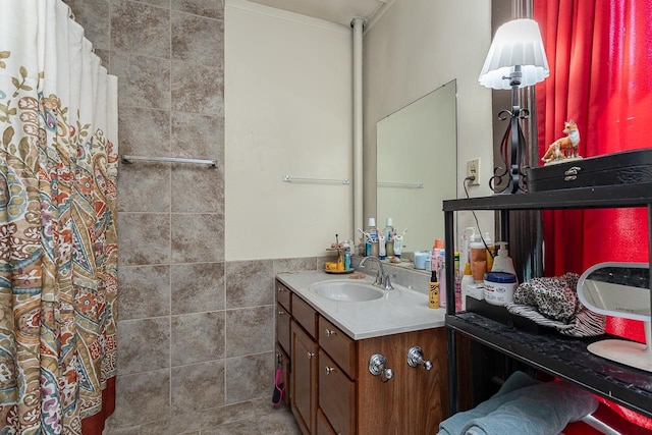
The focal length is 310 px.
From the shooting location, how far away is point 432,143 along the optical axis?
1.54 m

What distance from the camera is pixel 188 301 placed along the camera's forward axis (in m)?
1.83

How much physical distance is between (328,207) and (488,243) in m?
1.17

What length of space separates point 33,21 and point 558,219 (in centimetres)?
172

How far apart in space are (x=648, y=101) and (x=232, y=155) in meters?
1.79

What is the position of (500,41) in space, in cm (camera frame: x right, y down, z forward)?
(52, -53, 93)

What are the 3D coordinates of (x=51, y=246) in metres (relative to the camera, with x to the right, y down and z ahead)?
(-0.87, 0.09, 0.98)

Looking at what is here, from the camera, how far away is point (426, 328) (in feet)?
3.48

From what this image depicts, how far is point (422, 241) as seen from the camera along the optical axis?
5.26ft

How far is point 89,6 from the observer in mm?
1658

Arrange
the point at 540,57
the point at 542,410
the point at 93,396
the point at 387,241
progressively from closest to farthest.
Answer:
1. the point at 542,410
2. the point at 540,57
3. the point at 93,396
4. the point at 387,241

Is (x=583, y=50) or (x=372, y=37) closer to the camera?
(x=583, y=50)

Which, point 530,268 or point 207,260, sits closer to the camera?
point 530,268

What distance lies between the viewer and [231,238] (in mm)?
1915

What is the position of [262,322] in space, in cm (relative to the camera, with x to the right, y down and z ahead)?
(-40, 67, 197)

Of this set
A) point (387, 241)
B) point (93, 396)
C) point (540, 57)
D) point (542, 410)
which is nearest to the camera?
point (542, 410)

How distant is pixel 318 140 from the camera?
212cm

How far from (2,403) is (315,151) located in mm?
1789

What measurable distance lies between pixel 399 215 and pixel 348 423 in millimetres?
1091

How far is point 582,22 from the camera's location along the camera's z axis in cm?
87

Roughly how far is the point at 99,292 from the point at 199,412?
37.3 inches

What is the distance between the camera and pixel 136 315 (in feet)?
5.69

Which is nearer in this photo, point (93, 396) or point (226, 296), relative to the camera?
point (93, 396)
